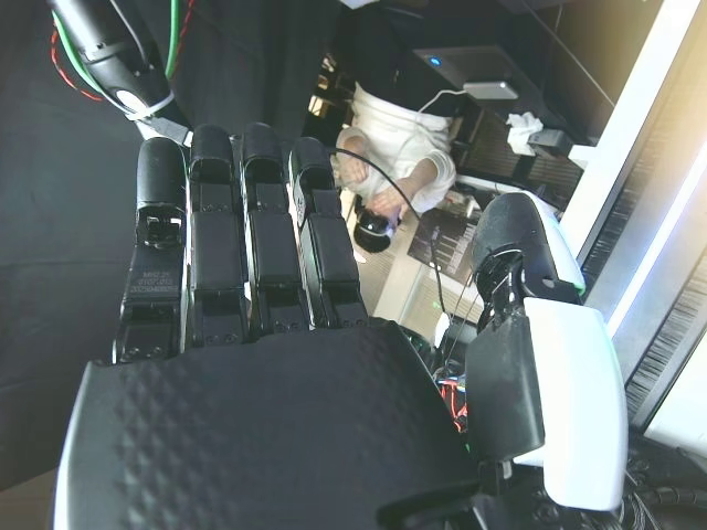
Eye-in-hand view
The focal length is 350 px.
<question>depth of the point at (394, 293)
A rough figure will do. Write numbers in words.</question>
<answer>Two hundred thirty-seven centimetres.</answer>
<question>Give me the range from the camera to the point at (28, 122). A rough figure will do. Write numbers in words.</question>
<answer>Forty-six centimetres.</answer>
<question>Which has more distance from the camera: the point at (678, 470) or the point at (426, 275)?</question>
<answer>The point at (426, 275).</answer>
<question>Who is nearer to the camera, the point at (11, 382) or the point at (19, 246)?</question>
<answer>The point at (19, 246).</answer>
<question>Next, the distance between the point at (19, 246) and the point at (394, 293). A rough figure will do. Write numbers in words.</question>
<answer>Two hundred one centimetres.</answer>
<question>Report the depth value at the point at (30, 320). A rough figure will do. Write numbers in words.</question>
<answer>Fifty-eight centimetres.</answer>
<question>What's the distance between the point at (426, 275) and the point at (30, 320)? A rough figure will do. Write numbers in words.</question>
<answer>One hundred eighty-eight centimetres.</answer>
